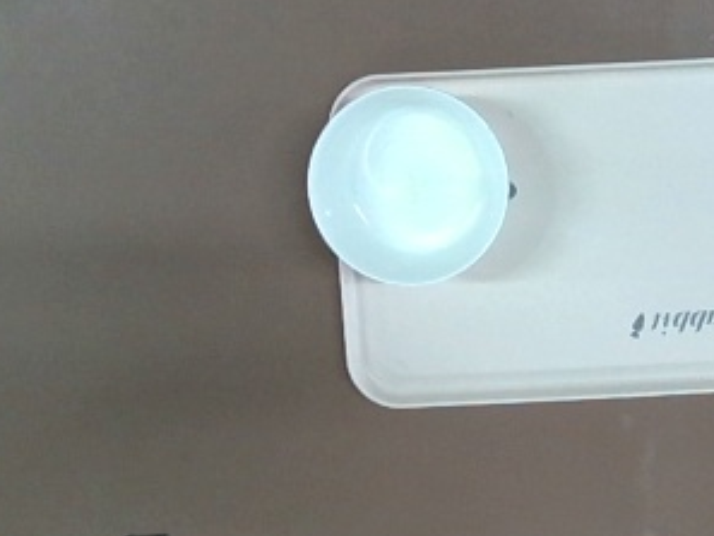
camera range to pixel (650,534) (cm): 63.1
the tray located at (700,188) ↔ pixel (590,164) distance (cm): 7.4
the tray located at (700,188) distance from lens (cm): 57.7
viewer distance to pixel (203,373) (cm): 65.8
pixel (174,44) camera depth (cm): 61.5
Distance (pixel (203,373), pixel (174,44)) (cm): 21.9
